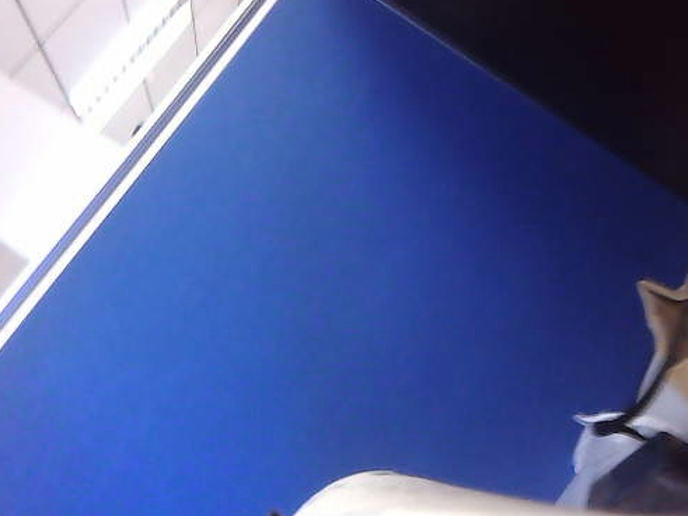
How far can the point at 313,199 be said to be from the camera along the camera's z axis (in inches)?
19.83

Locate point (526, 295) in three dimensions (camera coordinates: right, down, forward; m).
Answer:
(0.150, 0.031, 0.523)

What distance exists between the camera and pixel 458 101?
0.549 m

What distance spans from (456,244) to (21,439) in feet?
1.136

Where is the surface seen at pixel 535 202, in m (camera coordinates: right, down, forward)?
(0.164, -0.047, 0.543)

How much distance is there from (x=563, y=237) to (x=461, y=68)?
171 mm

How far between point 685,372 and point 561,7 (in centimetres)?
28.6

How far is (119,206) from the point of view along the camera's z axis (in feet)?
1.548

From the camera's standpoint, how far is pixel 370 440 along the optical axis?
47.4 cm

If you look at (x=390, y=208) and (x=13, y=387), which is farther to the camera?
(x=390, y=208)

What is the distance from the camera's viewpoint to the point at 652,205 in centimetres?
56.7

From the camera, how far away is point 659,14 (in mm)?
236

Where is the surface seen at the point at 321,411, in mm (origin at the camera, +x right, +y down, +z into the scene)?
(-17, 114, 471)

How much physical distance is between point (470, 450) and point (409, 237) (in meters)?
0.172

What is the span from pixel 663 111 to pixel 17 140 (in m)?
2.349

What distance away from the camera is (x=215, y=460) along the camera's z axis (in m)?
0.449

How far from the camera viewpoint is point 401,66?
54.5cm

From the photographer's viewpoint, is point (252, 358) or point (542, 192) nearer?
point (252, 358)

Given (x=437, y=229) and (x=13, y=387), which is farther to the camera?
(x=437, y=229)

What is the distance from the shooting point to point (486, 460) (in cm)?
48.8

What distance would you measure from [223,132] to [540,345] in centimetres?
30.5
